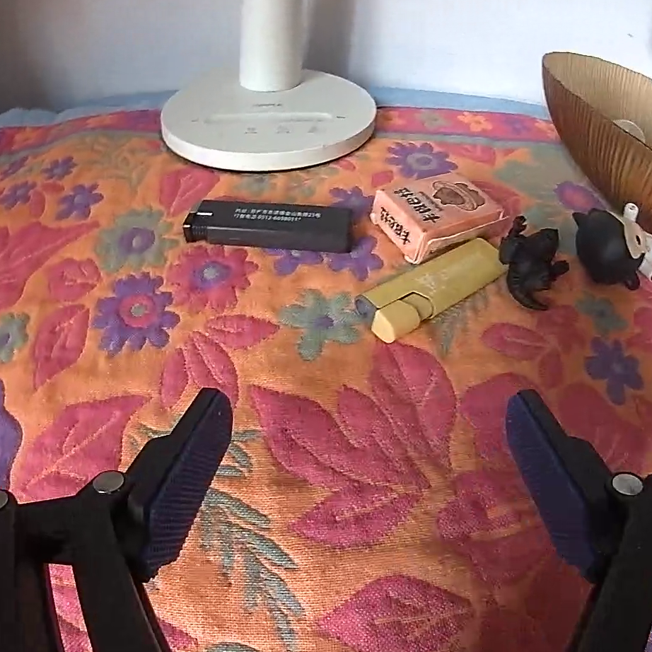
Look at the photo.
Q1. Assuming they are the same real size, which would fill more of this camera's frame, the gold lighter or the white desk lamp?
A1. the gold lighter

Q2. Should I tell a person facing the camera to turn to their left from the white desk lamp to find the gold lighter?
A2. yes

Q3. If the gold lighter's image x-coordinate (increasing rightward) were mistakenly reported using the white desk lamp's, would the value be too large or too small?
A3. too small

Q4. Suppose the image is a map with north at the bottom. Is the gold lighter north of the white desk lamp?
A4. yes

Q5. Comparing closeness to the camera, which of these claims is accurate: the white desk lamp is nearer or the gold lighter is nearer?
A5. the gold lighter is nearer

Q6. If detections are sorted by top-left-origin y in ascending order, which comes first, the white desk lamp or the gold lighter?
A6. the white desk lamp

